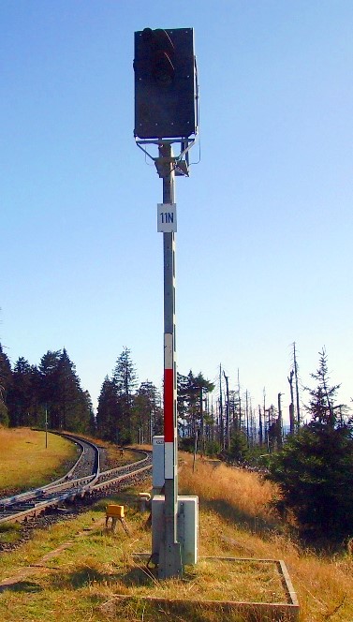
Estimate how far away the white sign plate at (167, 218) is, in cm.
820.3
